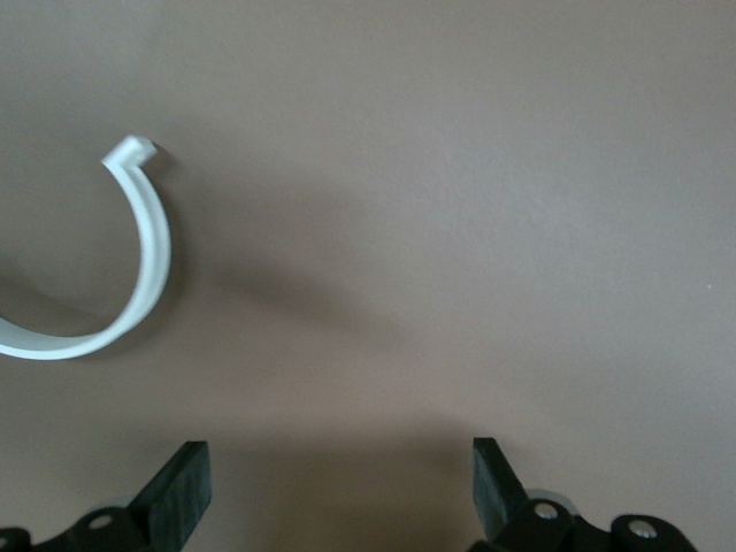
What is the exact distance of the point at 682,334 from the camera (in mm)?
336

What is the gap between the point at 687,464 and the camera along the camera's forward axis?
1.185 feet

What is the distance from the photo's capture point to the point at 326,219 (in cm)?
30.9

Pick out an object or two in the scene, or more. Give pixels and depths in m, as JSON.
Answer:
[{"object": "white curved strip", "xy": [154, 263], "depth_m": 0.294}]

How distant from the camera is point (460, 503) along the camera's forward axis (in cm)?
36.2

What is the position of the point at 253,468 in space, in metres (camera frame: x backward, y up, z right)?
(-0.349, -0.148, -0.093)

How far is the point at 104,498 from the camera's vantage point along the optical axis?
1.152 ft

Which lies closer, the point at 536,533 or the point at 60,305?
the point at 536,533

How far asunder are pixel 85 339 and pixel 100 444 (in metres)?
0.093

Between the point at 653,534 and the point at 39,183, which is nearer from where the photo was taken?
the point at 653,534

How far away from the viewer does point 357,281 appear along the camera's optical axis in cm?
31.9

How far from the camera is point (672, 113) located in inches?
11.84

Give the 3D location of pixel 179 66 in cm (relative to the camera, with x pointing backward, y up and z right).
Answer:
(-28.5, 13.8, -12.3)

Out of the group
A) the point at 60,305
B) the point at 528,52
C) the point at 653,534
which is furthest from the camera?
the point at 60,305

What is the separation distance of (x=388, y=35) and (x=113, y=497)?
400 millimetres

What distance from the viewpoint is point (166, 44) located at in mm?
282

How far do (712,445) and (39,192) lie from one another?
540mm

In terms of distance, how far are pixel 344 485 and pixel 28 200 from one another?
0.309m
